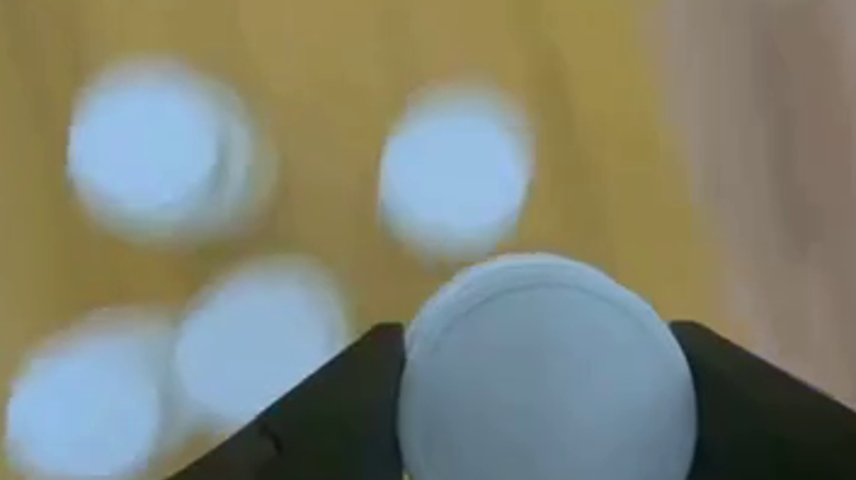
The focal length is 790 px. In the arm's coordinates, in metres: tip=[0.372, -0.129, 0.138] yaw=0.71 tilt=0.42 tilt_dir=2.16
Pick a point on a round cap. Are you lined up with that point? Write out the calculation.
Round cap: at (546, 393)
Going straight down, the gripper lands at: (536, 350)
Offset right in the picture ≈ -0.002 m
Offset up in the picture ≈ -0.002 m
Picture right, in the arm's axes = (cos(yaw), sin(yaw)) = (cos(0.71), sin(0.71)) = (0.758, 0.652)
Picture up, in the arm's axes = (-sin(yaw), cos(yaw)) = (-0.652, 0.758)
Move = offset right · picture right + offset up · picture up = -0.002 · (0.758, 0.652) + (-0.002) · (-0.652, 0.758) = (0.000, -0.003) m
Target = tip + move = (0.372, -0.129) + (0.000, -0.003) = (0.372, -0.132) m
Distance to move = √(0.000² + (-0.003)²) = 0.003 m
Lined up (within 0.02 m)? 0.003 < 0.02, so yes
